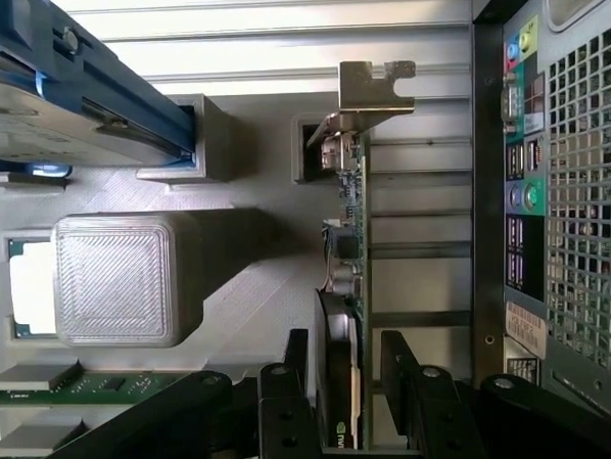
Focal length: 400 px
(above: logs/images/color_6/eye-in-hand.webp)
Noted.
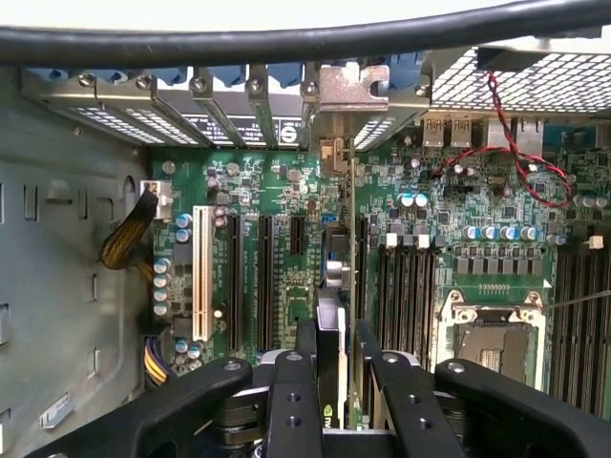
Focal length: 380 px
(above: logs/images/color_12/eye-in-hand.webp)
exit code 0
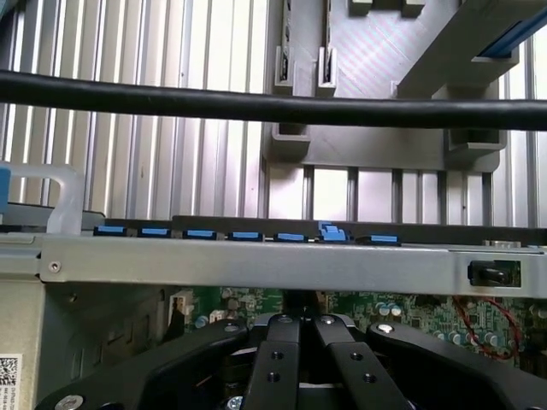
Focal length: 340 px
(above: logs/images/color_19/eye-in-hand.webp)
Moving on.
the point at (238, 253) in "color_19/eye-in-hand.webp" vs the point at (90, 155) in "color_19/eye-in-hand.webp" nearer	point at (238, 253) in "color_19/eye-in-hand.webp"
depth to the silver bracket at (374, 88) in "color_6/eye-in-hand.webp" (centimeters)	9.7
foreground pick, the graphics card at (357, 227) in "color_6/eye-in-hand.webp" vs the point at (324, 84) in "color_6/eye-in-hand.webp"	graphics card at (357, 227) in "color_6/eye-in-hand.webp"
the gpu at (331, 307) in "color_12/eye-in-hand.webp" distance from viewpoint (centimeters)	15.0
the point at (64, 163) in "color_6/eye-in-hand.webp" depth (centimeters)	21.3
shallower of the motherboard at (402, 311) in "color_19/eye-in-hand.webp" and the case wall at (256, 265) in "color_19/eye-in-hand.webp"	case wall
